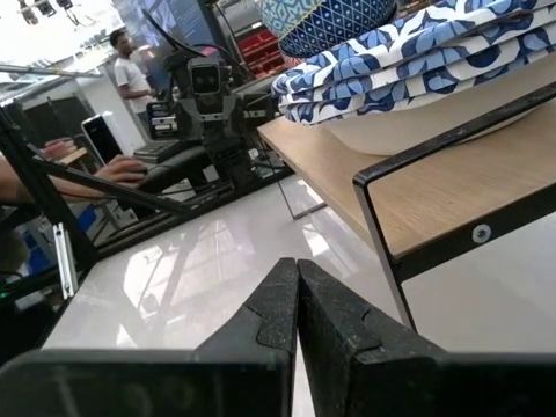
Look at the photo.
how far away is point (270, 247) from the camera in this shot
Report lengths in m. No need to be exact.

0.51 m

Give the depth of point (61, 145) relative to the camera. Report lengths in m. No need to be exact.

2.53 m

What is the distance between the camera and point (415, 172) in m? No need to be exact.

0.19 m

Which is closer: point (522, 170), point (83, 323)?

point (522, 170)

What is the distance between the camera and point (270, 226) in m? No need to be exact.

0.57 m

